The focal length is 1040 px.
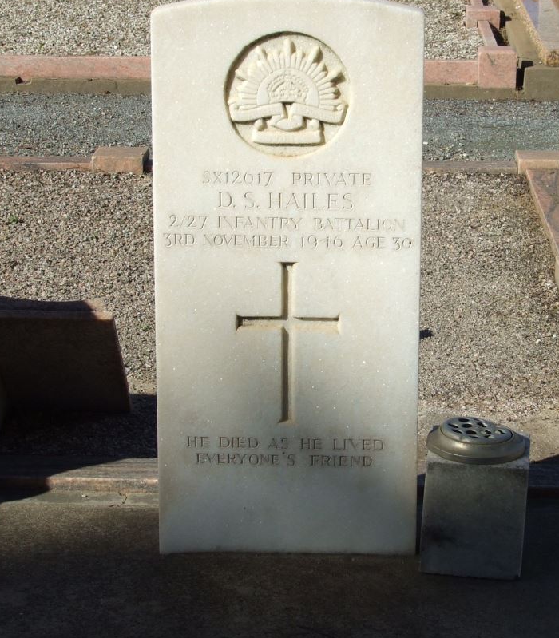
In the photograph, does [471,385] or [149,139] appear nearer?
[471,385]

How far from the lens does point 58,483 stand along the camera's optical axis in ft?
13.7

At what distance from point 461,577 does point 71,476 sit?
162 cm

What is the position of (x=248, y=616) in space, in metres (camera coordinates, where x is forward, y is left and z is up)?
(3.27, 0.10, -0.93)

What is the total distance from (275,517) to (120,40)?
32.4 feet

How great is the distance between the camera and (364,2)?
3.30 meters

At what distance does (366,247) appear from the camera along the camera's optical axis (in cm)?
346

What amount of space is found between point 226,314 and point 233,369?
195 millimetres

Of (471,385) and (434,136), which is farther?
(434,136)

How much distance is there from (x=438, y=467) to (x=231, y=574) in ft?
2.59

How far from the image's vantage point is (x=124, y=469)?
429 cm

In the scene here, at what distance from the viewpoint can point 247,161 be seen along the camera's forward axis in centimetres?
343

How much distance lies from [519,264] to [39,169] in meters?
3.98

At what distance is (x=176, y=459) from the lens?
364cm

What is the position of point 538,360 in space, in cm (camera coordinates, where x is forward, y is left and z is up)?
(615, -153, -24)

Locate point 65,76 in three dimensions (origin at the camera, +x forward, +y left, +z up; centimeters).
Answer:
(1166, 239, 271)

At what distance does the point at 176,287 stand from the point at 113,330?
1132 mm

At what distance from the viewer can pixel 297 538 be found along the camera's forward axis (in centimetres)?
368

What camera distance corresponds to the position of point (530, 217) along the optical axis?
314 inches

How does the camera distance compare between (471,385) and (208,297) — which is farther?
(471,385)

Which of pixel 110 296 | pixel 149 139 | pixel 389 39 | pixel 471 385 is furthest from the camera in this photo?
pixel 149 139

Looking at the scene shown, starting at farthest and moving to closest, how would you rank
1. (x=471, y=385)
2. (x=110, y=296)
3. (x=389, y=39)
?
1. (x=110, y=296)
2. (x=471, y=385)
3. (x=389, y=39)

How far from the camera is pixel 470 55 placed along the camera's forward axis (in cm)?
1183
